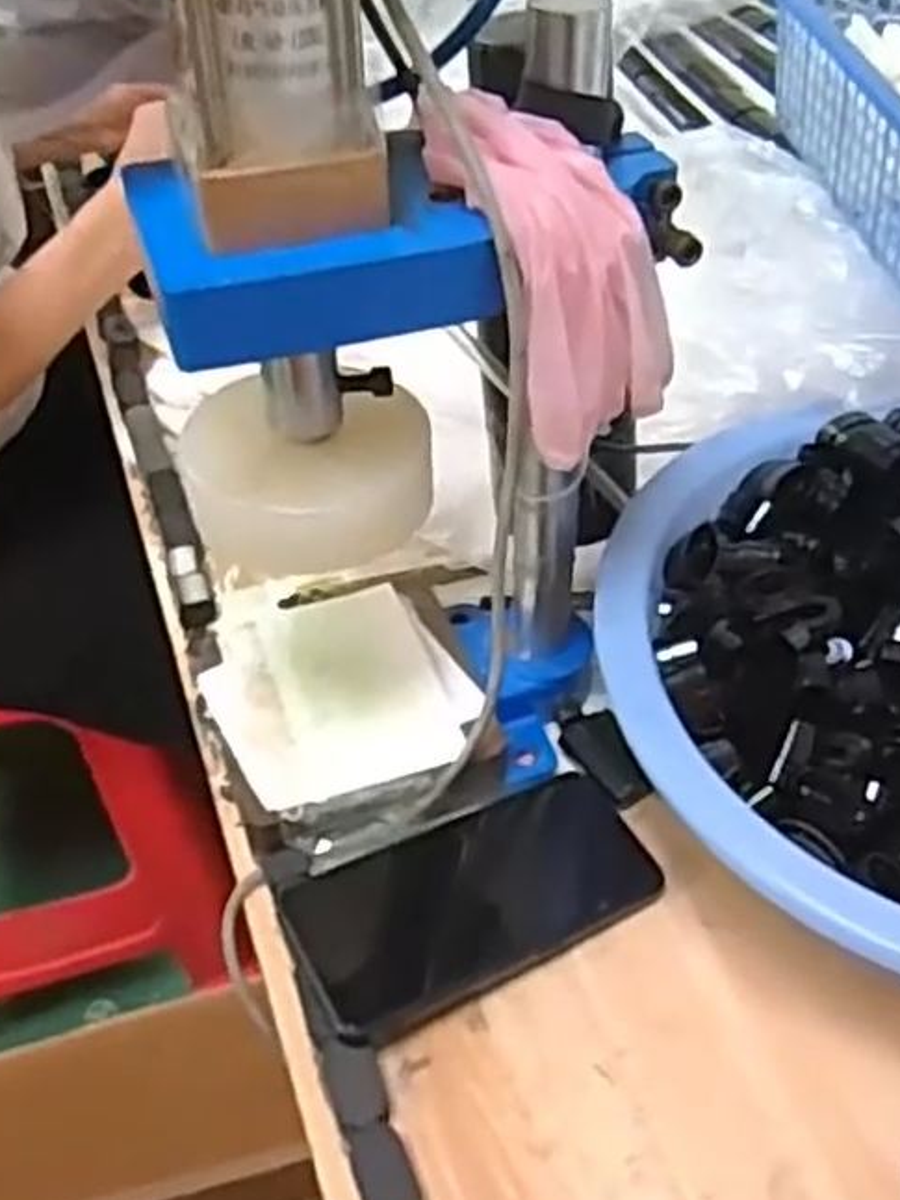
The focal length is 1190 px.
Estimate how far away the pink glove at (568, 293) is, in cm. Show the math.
Opposite edges: (422, 101), (566, 471)
Physical size ≈ 14.1 cm
Size in pixels = √((566 - 422)² + (471 - 101)²) = 397 px
Depth = focal length × physical size / size in pixels = 1190 × 14.1 / 397 = 42.3 cm
